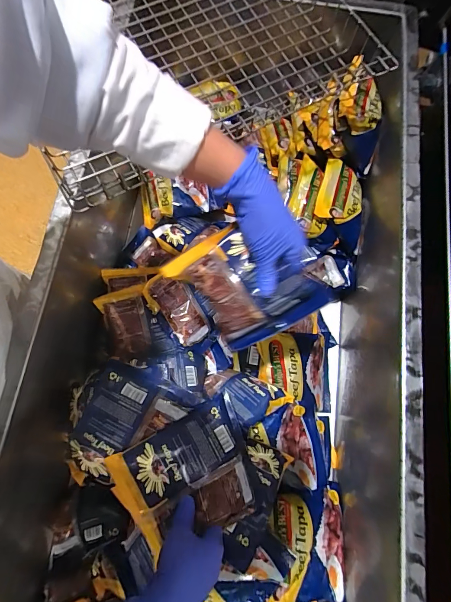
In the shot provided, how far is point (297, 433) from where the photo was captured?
20.94 inches

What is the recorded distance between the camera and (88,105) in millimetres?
245

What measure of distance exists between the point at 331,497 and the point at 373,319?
1.036 feet

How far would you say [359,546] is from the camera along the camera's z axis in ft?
1.576

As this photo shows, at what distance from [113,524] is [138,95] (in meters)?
0.552

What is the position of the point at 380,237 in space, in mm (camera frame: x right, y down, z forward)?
(282, -115, 593)

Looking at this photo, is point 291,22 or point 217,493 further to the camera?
point 291,22

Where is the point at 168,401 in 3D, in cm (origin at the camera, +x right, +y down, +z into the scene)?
(-7.6, 13.4, 43.3)

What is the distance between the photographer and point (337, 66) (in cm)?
54.1

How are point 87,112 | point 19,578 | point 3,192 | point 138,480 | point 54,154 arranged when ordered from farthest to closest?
1. point 3,192
2. point 19,578
3. point 54,154
4. point 138,480
5. point 87,112

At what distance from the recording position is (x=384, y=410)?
0.563 meters

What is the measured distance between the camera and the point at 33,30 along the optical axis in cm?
20.1

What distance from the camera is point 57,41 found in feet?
0.706

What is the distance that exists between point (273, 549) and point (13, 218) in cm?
138.4

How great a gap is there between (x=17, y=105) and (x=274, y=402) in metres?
0.472

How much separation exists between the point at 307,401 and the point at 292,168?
1.354ft

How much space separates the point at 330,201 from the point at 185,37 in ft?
1.173

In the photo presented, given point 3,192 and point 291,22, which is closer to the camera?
point 291,22

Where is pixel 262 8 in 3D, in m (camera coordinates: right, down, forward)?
(0.063, -0.499, 0.555)

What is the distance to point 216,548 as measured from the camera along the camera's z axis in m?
0.350

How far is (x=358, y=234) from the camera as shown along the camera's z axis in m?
0.606

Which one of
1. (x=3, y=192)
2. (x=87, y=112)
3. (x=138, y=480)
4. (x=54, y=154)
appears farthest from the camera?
(x=3, y=192)

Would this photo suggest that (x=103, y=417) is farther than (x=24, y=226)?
No
